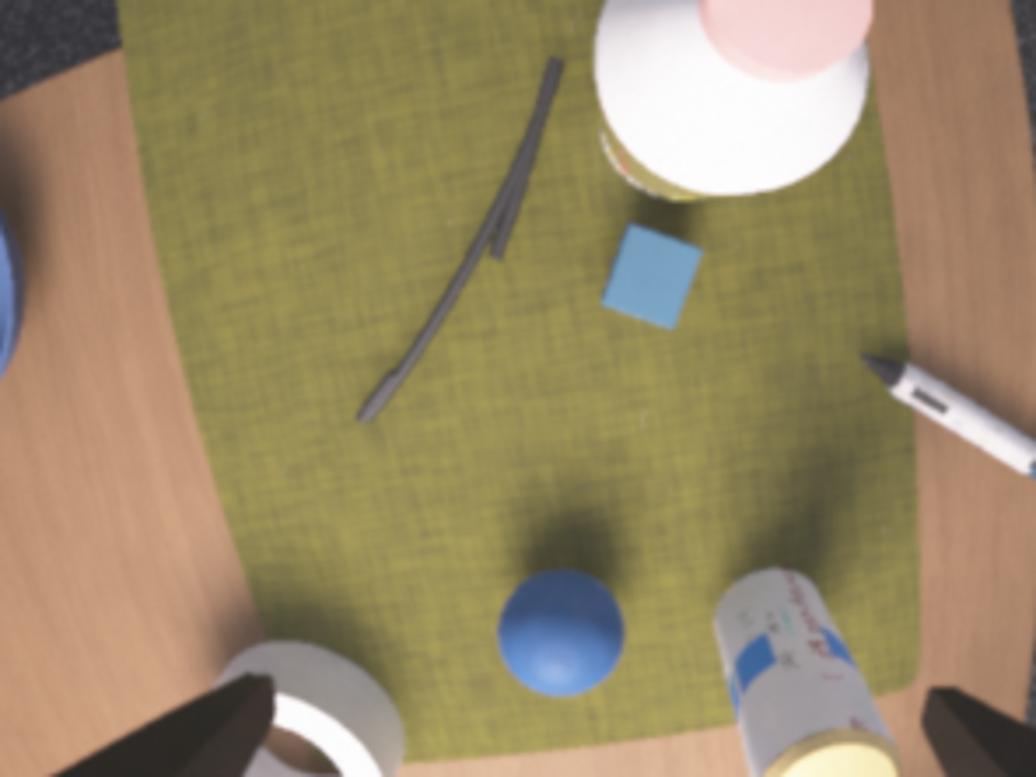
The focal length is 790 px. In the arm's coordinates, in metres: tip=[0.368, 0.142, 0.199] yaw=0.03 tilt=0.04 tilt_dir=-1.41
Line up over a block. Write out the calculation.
Block: at (652, 274)
Where the gripper would land: (602, 384)
Offset right in the image ≈ 0.019 m
Offset up in the image ≈ 0.050 m
Image right, in the arm's axes = (cos(yaw), sin(yaw)) = (cos(0.03), sin(0.03)) = (1.000, 0.030)
Image up, in the arm's axes = (-sin(yaw), cos(yaw)) = (-0.030, 1.000)
Move = offset right · image right + offset up · image up = 0.019 · (1.000, 0.030) + 0.050 · (-0.030, 1.000) = (0.017, 0.051) m
Target = tip + move = (0.368, 0.142) + (0.017, 0.051) = (0.385, 0.193) m
Distance to move = √(0.017² + 0.051²) = 0.054 m
Lined up already (within 0.02 m)? 0.054 ≥ 0.02, so no
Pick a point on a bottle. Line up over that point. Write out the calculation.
Bottle: at (764, 29)
Where the gripper would land: (602, 384)
Offset right in the image ≈ 0.027 m
Offset up in the image ≈ 0.107 m
Image right, in the arm's axes = (cos(yaw), sin(yaw)) = (cos(0.03), sin(0.03)) = (1.000, 0.030)
Image up, in the arm's axes = (-sin(yaw), cos(yaw)) = (-0.030, 1.000)
Move = offset right · image right + offset up · image up = 0.027 · (1.000, 0.030) + 0.107 · (-0.030, 1.000) = (0.024, 0.108) m
Target = tip + move = (0.368, 0.142) + (0.024, 0.108) = (0.392, 0.250) m
Distance to move = √(0.024² + 0.108²) = 0.111 m
Lined up already (within 0.02 m)? 0.111 ≥ 0.02, so no
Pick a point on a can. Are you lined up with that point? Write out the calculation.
Can: at (803, 712)
Where the gripper would land: (602, 384)
Offset right in the image ≈ 0.070 m
Offset up in the image ≈ -0.088 m
Image right, in the arm's axes = (cos(yaw), sin(yaw)) = (cos(0.03), sin(0.03)) = (1.000, 0.030)
Image up, in the arm's axes = (-sin(yaw), cos(yaw)) = (-0.030, 1.000)
Move = offset right · image right + offset up · image up = 0.070 · (1.000, 0.030) + (-0.088) · (-0.030, 1.000) = (0.073, -0.086) m
Target = tip + move = (0.368, 0.142) + (0.073, -0.086) = (0.441, 0.056) m
Distance to move = √(0.073² + (-0.086)²) = 0.113 m
Lined up (within 0.02 m)? 0.113 ≥ 0.02, so no
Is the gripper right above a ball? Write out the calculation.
Ball: at (561, 631)
Where the gripper would land: (602, 384)
Offset right in the image ≈ -0.016 m
Offset up in the image ≈ -0.092 m
Image right, in the arm's axes = (cos(yaw), sin(yaw)) = (cos(0.03), sin(0.03)) = (1.000, 0.030)
Image up, in the arm's axes = (-sin(yaw), cos(yaw)) = (-0.030, 1.000)
Move = offset right · image right + offset up · image up = -0.016 · (1.000, 0.030) + (-0.092) · (-0.030, 1.000) = (-0.013, -0.092) m
Target = tip + move = (0.368, 0.142) + (-0.013, -0.092) = (0.355, 0.050) m
Distance to move = √((-0.013)² + (-0.092)²) = 0.093 m
Lined up (within 0.02 m)? 0.093 ≥ 0.02, so no
